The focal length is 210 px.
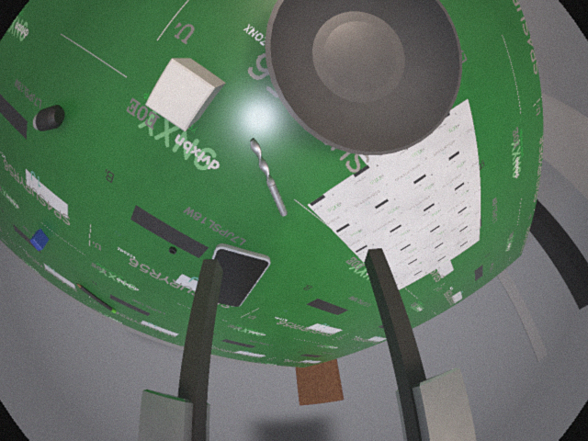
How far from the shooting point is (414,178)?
0.675 ft

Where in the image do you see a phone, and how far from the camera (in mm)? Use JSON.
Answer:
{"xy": [238, 272], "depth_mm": 272}

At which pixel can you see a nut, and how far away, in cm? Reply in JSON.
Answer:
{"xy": [173, 250], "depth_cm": 23.9}

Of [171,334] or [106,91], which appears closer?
[106,91]

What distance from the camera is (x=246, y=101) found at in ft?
0.476

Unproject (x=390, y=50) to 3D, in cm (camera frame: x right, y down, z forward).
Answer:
(7.5, -13.2, 11.7)

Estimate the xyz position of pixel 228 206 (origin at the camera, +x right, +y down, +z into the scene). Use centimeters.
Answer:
(-6.7, -1.4, 21.0)

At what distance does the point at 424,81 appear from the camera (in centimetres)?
12.3

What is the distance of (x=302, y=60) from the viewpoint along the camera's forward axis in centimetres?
11.9

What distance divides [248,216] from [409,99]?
0.189 meters

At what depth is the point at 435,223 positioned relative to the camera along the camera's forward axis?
25.9 centimetres

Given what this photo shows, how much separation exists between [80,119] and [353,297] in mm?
474

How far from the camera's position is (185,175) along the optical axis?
0.595ft

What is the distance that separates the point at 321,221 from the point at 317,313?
0.826 feet

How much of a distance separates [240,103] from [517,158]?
0.386m

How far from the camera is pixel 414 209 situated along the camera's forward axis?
236mm

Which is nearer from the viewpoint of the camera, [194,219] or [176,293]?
[194,219]

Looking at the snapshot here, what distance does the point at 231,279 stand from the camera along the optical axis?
282 millimetres

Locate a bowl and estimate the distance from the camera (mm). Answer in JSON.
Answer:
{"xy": [365, 70], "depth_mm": 130}

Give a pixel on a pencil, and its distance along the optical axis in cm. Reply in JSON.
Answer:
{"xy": [96, 298], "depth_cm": 33.2}

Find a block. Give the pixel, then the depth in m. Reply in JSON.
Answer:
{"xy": [184, 92], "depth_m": 0.104}

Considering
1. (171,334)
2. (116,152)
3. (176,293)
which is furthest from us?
(171,334)
